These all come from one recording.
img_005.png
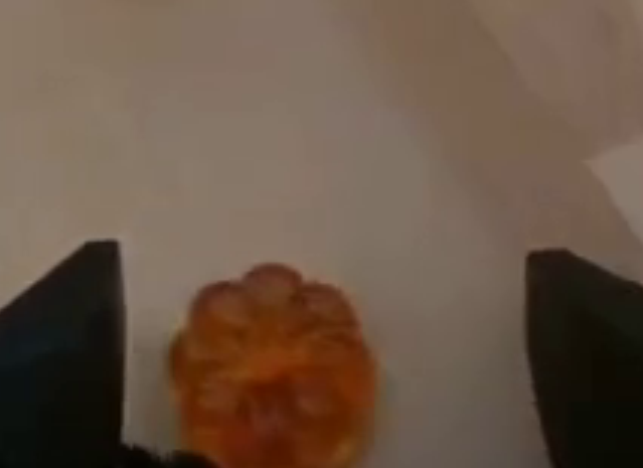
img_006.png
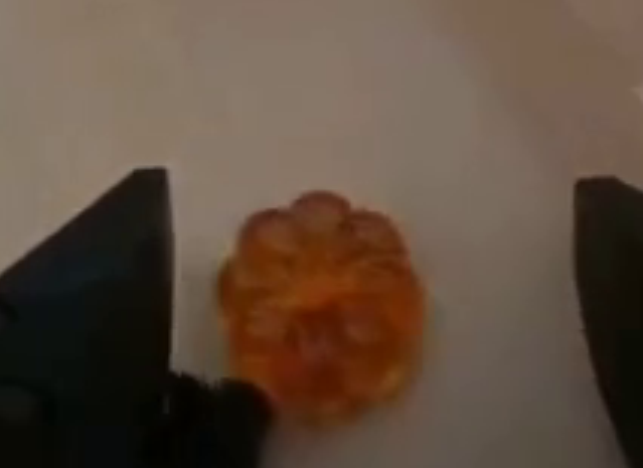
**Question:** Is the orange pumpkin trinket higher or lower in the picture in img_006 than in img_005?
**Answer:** higher

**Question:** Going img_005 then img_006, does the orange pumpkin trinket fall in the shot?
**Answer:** no

